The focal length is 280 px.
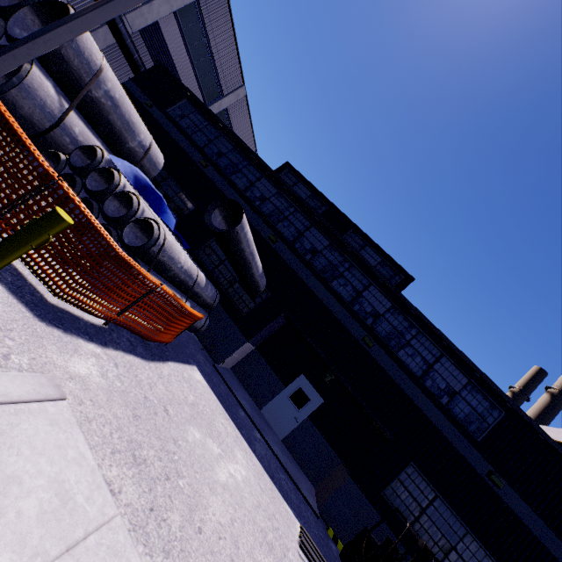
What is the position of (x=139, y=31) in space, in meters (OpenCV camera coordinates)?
(-9.38, -16.52, 18.58)

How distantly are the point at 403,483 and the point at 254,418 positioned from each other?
563 centimetres

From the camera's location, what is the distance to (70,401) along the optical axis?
128 inches

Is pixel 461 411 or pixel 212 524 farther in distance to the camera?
pixel 461 411

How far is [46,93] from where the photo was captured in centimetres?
779

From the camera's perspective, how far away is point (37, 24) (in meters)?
8.56

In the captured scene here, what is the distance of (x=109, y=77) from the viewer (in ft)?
30.7

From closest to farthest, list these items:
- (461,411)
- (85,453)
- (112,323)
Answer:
(85,453) → (112,323) → (461,411)

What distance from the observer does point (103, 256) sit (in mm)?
4473

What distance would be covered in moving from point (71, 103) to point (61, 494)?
10.4 meters

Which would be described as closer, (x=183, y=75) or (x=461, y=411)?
(x=461, y=411)

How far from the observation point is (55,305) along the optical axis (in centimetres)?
434

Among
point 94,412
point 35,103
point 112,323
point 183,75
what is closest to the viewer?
point 94,412

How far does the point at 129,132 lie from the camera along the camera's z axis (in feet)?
35.3

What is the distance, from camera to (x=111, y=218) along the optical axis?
7168mm

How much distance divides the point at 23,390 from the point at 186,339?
302 inches

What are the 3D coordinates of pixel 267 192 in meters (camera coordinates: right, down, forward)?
(-0.69, -4.49, 14.30)

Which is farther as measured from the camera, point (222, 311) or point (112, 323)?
point (222, 311)

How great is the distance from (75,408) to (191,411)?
10.6ft

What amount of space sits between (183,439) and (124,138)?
10955 millimetres

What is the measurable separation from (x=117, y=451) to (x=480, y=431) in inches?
468

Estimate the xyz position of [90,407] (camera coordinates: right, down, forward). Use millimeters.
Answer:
(-2362, 1558, 3475)

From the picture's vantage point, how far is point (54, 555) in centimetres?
194
